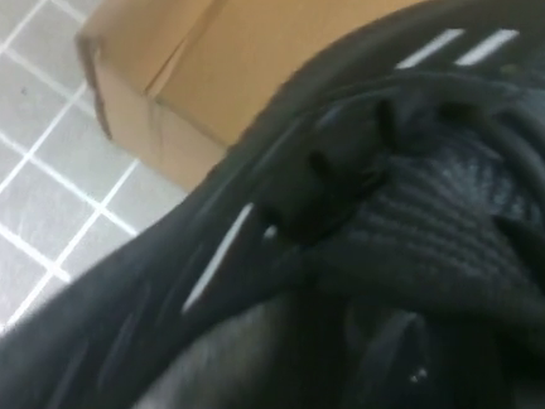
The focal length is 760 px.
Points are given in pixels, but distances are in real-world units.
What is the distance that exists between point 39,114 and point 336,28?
16.9 cm

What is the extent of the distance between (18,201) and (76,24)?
105 mm

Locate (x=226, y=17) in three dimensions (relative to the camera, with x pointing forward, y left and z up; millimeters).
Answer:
(420, 26, 104)

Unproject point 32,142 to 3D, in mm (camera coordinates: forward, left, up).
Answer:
(401, 129, 34)

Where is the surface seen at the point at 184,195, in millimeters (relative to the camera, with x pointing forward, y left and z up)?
(405, 47, 5)

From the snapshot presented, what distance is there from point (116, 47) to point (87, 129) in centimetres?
12.2

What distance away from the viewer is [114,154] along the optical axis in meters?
0.41

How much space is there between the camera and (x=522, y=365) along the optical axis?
9.3 centimetres

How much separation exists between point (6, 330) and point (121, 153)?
10.9 centimetres

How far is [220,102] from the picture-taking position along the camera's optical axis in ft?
1.34

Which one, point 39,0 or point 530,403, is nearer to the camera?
point 530,403

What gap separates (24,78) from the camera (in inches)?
16.06

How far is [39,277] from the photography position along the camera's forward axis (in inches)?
15.24

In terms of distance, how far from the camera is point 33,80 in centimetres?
40.9

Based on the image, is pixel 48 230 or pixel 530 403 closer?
pixel 530 403

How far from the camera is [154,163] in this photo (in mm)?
389

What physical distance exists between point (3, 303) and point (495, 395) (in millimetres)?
338

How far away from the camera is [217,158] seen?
307 mm

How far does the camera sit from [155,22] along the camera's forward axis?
1.082 feet

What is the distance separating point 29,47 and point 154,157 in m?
0.10
